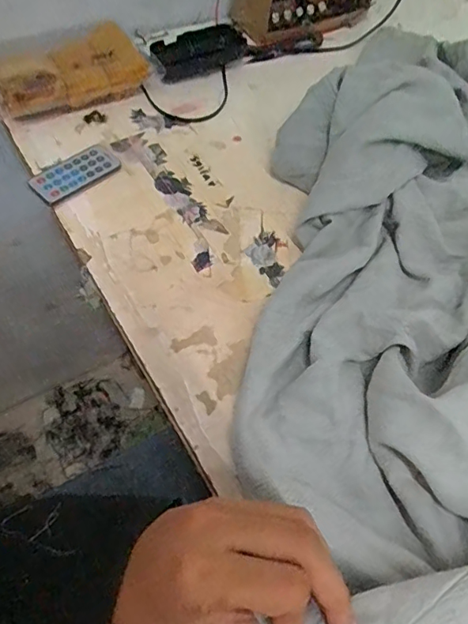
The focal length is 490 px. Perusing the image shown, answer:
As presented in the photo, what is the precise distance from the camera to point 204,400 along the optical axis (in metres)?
0.368

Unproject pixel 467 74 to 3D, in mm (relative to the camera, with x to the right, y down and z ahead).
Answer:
(260, -265, 547)

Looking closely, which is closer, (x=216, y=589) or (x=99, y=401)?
(x=216, y=589)

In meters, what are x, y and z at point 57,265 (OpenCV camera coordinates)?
(-0.297, -0.079, 0.825)

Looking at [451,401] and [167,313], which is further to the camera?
[167,313]

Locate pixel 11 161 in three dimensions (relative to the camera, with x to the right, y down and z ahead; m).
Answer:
(-0.297, -0.201, 0.656)

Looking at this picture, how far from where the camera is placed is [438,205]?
43.7cm

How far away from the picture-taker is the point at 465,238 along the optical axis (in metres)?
0.420

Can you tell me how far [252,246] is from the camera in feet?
1.461

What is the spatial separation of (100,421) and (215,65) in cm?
78.6

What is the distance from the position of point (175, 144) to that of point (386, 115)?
206mm

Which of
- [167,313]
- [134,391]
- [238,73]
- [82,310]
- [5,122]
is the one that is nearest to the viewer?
[167,313]

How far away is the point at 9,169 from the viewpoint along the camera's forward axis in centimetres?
66.6

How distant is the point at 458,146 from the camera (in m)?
0.451

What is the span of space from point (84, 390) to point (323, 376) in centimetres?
89.4

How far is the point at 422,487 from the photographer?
317 millimetres

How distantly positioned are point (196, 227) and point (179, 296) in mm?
75

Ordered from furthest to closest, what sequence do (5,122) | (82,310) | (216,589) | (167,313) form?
(82,310), (5,122), (167,313), (216,589)

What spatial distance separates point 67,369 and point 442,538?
0.952 metres

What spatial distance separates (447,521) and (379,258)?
0.700 feet

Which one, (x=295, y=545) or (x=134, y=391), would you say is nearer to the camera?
(x=295, y=545)

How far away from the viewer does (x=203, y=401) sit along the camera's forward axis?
36.7 centimetres

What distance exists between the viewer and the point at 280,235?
45.6 centimetres
